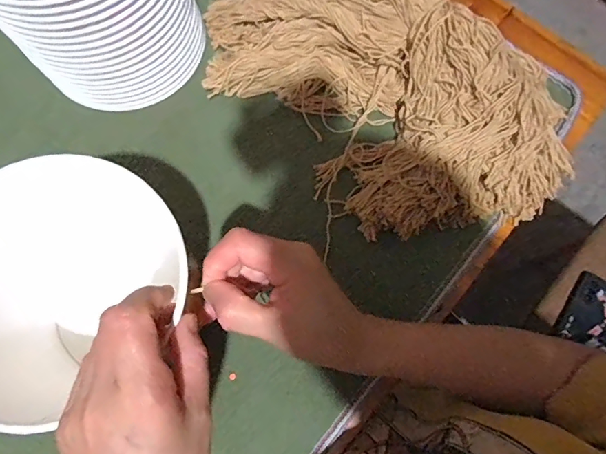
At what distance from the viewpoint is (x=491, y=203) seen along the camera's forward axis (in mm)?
399

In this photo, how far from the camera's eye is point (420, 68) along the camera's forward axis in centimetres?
39.0

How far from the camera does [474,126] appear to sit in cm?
37.3

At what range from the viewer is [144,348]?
0.210 metres

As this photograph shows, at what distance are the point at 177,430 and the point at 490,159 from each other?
0.324 metres

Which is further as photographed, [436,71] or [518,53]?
[518,53]

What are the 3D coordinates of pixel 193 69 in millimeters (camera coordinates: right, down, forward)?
(-114, -166, 456)

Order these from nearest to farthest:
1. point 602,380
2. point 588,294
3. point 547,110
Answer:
1. point 602,380
2. point 547,110
3. point 588,294

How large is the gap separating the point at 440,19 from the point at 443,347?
11.22 inches

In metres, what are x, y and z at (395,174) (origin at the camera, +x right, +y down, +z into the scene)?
(0.084, -0.048, 0.384)

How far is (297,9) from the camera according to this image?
1.327 ft

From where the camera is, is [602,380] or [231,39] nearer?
[602,380]

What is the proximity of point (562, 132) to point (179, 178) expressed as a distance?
1.270ft

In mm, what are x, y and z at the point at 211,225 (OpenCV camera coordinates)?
(-86, -2, 411)

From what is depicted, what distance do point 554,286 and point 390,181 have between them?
45.9 centimetres

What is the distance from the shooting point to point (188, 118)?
18.00 inches

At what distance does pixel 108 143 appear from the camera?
0.443 meters

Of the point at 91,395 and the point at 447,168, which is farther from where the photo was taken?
the point at 447,168

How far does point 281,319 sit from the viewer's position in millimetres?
267

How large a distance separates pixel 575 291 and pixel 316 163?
516 mm

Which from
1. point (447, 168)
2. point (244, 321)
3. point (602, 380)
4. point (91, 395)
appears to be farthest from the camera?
point (447, 168)

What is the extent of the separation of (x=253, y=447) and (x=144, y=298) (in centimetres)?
20.5

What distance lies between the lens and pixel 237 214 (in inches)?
16.38
